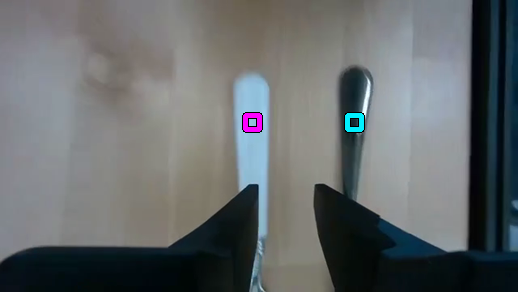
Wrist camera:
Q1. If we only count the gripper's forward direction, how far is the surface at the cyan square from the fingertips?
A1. 6.5 centimeters

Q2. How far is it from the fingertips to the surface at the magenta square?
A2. 5.7 centimeters

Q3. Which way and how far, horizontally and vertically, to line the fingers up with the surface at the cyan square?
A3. right: 4.9 centimeters, up: 1.5 centimeters

